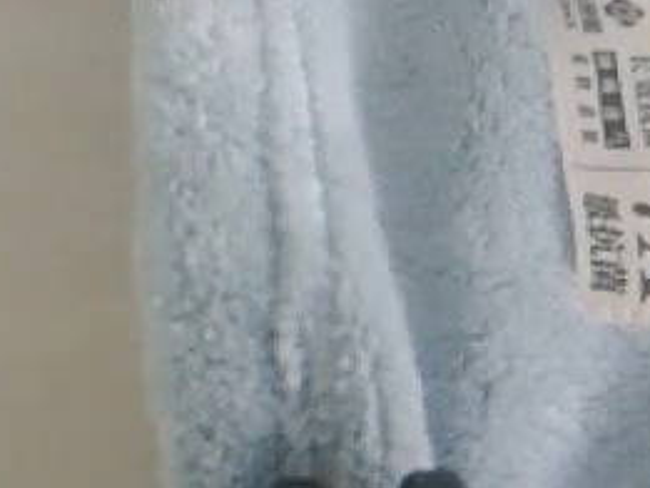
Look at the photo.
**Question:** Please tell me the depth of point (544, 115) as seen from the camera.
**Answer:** 18 centimeters

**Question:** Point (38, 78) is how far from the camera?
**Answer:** 21 centimeters

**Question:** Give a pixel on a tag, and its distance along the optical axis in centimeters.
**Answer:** (631, 150), 18 centimeters

